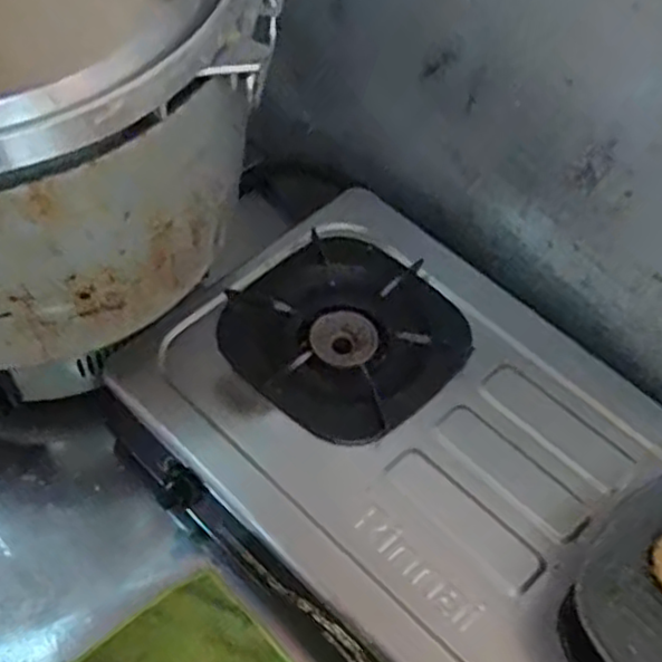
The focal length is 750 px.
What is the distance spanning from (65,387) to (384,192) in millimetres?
422

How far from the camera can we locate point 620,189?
0.702 meters

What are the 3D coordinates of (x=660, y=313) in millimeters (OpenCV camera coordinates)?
(296, -9, 728)

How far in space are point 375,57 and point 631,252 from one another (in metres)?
0.321

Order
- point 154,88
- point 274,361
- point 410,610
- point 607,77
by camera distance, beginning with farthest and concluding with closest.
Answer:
point 274,361
point 607,77
point 410,610
point 154,88

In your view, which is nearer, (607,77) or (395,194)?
(607,77)

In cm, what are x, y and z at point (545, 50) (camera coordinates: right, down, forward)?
(17.6, -22.8, 70.1)

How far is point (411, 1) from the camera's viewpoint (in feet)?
2.486

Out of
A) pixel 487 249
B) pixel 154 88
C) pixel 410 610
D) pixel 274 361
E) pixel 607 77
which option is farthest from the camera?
pixel 487 249

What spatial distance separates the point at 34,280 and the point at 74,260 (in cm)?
3.4

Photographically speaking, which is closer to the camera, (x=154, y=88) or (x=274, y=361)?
(x=154, y=88)

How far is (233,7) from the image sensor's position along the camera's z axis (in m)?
0.585

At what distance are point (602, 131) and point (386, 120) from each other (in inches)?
9.28

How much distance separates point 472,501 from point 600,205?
0.287 m

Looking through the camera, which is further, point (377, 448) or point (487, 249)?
point (487, 249)

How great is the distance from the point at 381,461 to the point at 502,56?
373 millimetres

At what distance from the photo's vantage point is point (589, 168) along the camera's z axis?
0.713 m

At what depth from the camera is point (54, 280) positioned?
1.866 ft

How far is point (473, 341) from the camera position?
0.755m

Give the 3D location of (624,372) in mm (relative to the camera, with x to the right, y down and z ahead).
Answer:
(290, 48, 785)

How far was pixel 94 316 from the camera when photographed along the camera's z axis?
62.8 centimetres

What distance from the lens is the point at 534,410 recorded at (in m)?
0.745

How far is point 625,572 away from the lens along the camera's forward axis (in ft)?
1.967
